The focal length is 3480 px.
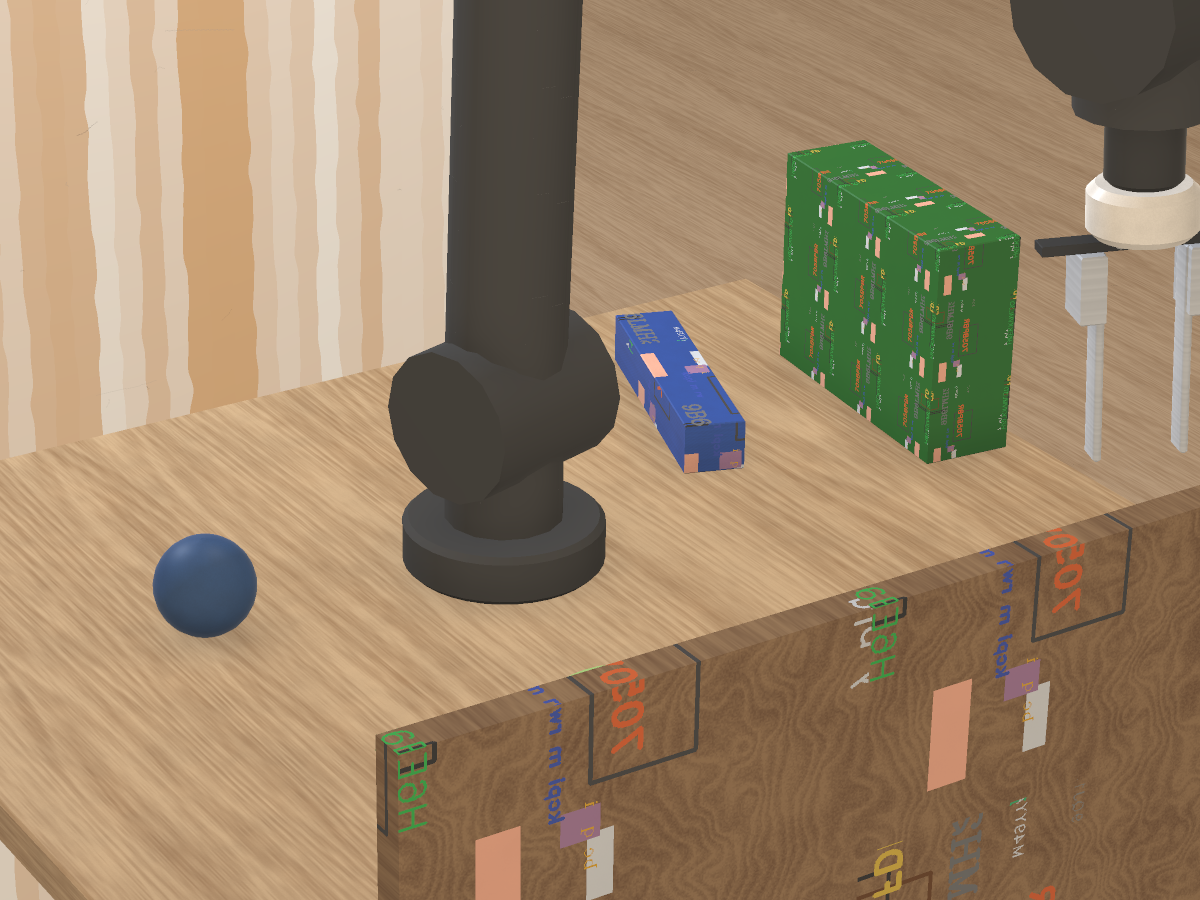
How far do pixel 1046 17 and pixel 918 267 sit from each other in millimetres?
620

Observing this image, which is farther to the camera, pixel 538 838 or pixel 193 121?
pixel 193 121

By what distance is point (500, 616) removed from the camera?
227.3 centimetres

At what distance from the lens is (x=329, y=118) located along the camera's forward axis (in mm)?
2911

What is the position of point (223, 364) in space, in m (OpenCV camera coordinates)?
(-0.319, -0.072, 2.945)

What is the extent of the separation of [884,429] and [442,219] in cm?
61.9

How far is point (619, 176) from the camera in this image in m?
4.979

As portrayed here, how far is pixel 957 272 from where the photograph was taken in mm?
2431

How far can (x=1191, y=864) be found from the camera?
1898 mm

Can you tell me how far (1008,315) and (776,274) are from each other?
86.49 inches

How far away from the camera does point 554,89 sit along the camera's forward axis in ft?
7.091

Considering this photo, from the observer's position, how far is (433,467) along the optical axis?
227.7 cm

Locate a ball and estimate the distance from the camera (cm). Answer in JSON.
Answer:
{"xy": [204, 585], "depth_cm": 220.1}

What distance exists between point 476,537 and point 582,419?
4.19 inches

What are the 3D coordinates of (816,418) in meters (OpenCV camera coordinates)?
(0.159, -0.023, 2.556)

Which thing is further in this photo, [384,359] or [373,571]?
[384,359]

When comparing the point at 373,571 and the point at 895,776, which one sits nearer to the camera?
the point at 895,776

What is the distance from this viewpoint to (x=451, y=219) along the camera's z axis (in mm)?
2224
